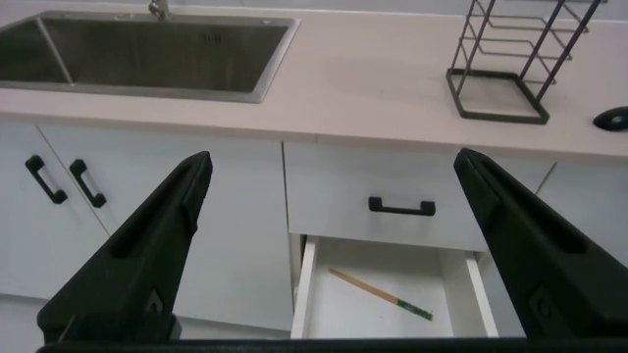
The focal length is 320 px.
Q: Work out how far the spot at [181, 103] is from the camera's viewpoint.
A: 47.4 centimeters
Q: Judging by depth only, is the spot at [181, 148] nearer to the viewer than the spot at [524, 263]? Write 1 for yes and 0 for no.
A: 0
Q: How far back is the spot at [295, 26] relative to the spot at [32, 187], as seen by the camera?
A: 18.0 centimeters
